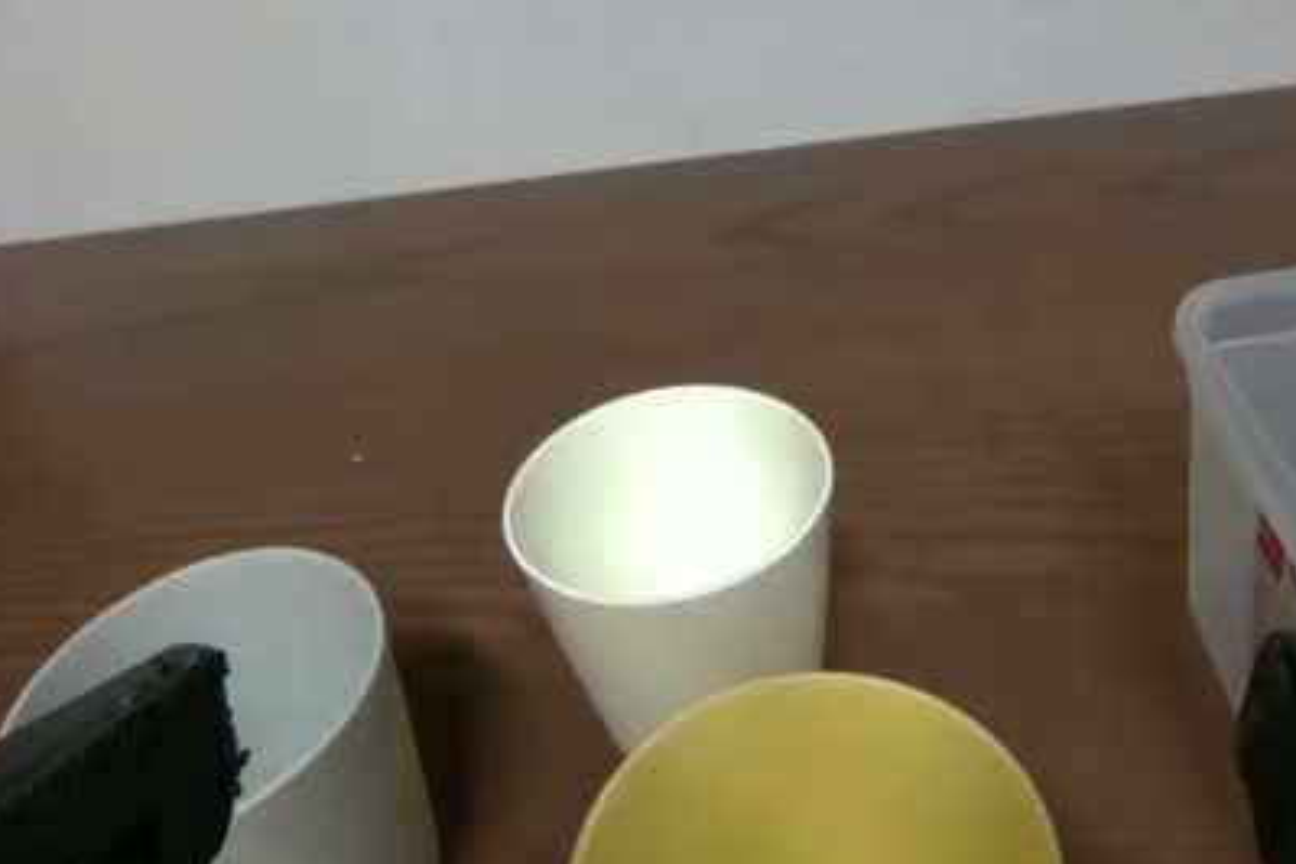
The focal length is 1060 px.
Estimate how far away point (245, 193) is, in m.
0.636
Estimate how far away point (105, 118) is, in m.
0.613
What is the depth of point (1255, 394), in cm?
26.8
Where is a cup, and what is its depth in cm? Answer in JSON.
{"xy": [667, 501], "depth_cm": 29.4}
